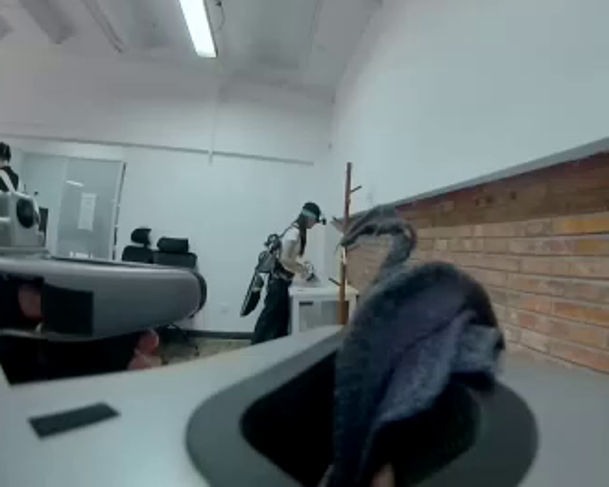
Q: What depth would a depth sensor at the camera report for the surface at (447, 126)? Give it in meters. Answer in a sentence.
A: I'd estimate 0.90 meters.
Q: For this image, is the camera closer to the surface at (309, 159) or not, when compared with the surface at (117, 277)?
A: No.
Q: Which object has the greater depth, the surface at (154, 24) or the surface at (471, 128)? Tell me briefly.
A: The surface at (154, 24), I'd say.
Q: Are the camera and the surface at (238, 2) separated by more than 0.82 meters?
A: Yes.
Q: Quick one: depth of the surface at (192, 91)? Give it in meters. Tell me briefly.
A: Estimated at 3.16 meters.
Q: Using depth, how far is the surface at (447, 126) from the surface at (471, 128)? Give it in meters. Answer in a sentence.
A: I get 0.16 meters.
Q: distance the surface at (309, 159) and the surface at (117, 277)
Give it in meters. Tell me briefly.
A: Roughly 3.38 meters in a straight line.
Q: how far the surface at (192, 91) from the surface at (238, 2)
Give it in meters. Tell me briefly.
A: Roughly 1.43 meters in a straight line.
